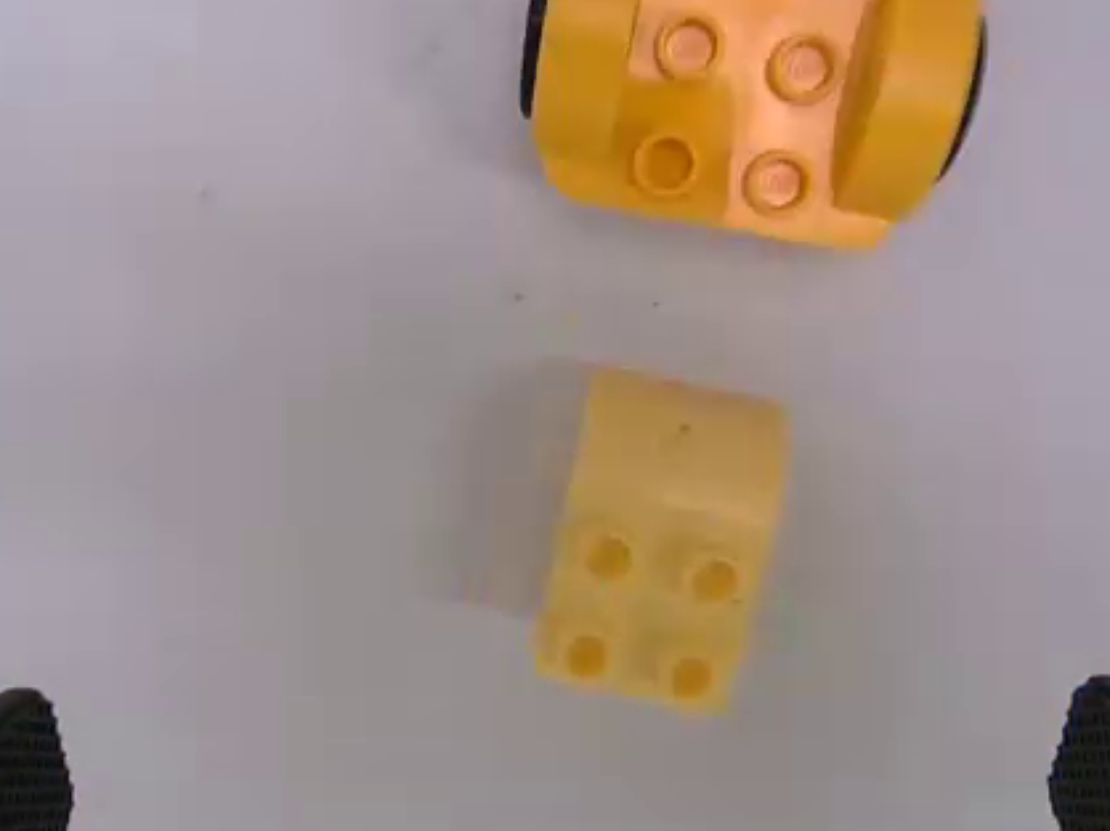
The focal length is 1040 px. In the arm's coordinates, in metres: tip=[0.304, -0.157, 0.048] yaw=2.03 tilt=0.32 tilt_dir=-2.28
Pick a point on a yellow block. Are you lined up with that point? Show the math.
Yellow block: at (667, 540)
Going straight down, the gripper lands at: (612, 540)
Gap right in the image: about 0.009 m
Gap up in the image: about 0.000 m
Image right, in the arm's axes = (cos(yaw), sin(yaw)) = (cos(2.03), sin(2.03)) = (-0.443, 0.896)
Image up, in the arm's axes = (-sin(yaw), cos(yaw)) = (-0.896, -0.443)
Move = gap right * image right + gap up * image up = 0.009 * (-0.443, 0.896) + 0.000 * (-0.896, -0.443) = (-0.004, 0.008) m
Target = tip + move = (0.304, -0.157) + (-0.004, 0.008) = (0.300, -0.149) m
Length of the move = sqrt((-0.004)^2 + 0.008^2) = 0.009 m
Lined up (within 0.02 m)? 0.009 < 0.02, so yes
